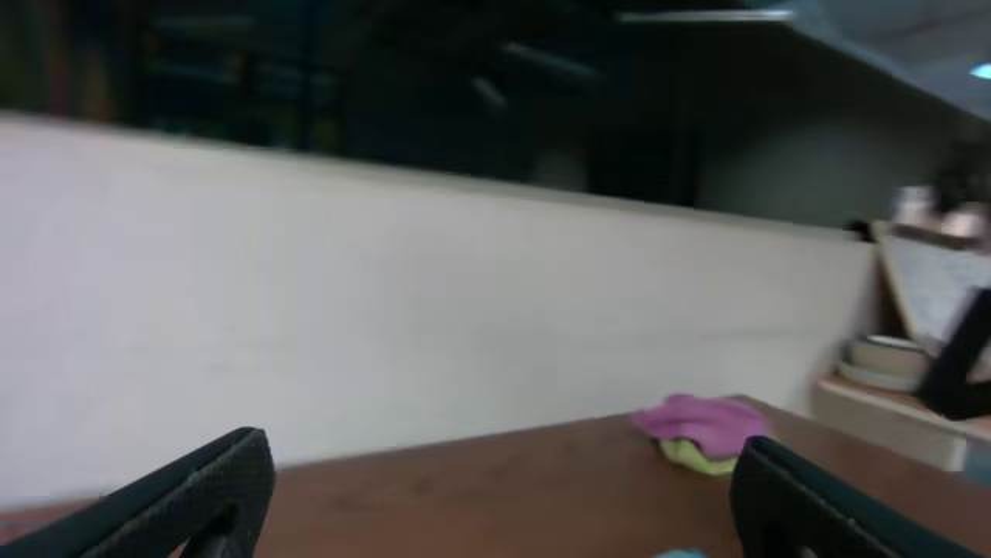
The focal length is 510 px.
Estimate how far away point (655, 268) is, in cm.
95.2
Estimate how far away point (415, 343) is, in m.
0.711
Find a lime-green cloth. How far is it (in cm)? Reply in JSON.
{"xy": [678, 448], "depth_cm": 72.0}
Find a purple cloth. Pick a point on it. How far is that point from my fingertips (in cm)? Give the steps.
Where the fingertips would meet: pixel (494, 458), depth ≈ 9.5 cm
Purple cloth: pixel (717, 423), depth ≈ 77.7 cm
Ahead = object depth - fingertip depth = 77.7 - 9.5 = 68.2 cm
Right of the fingertips ≈ 34.0 cm
Down from the fingertips ≈ 18.9 cm
Straight-line distance = √(ahead² + right² + down²) = √(68.2² + 34.0² + 18.9²) = 78.5 cm
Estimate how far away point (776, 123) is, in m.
1.403
